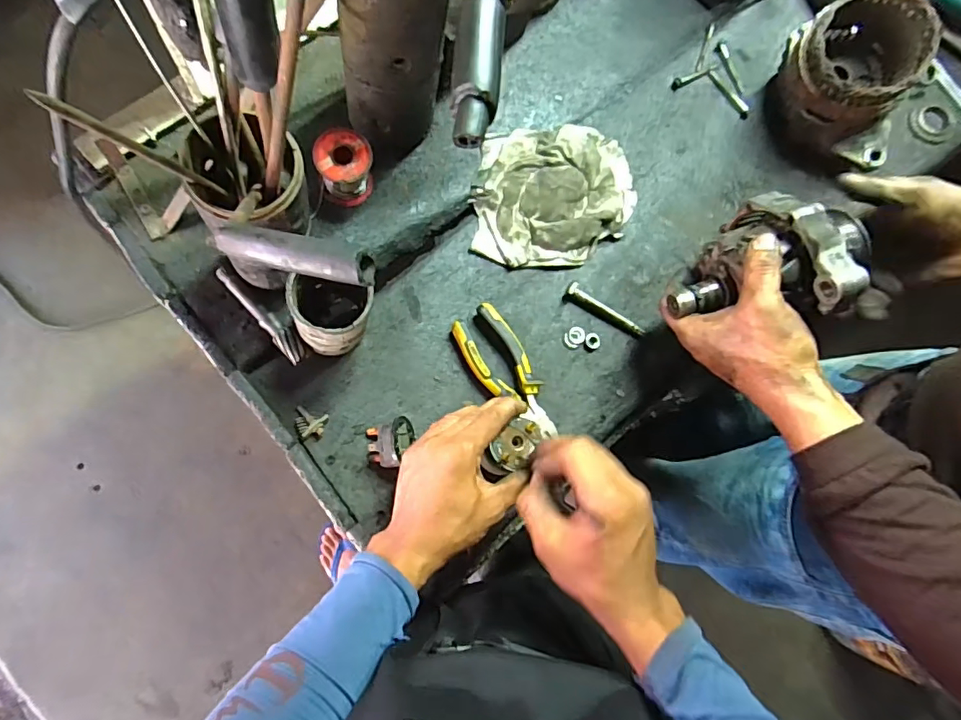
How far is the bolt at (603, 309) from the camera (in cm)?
54.6
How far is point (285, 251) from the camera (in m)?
0.235
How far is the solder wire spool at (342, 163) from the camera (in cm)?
51.1
